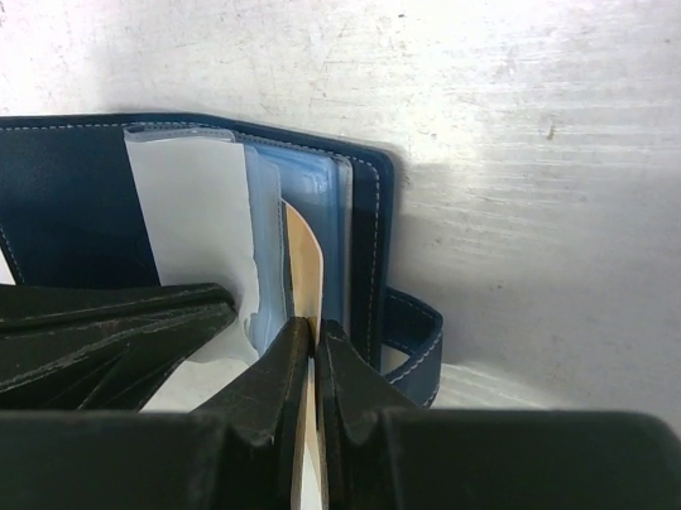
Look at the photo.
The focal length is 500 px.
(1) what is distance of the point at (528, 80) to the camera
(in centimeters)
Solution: 10.7
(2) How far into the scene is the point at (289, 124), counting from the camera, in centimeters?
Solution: 14.7
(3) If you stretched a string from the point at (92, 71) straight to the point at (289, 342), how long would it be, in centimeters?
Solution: 14.4
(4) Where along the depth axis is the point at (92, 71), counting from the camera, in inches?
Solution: 7.5
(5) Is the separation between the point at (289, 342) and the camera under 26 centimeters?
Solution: Yes.
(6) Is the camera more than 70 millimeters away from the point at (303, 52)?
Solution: Yes.
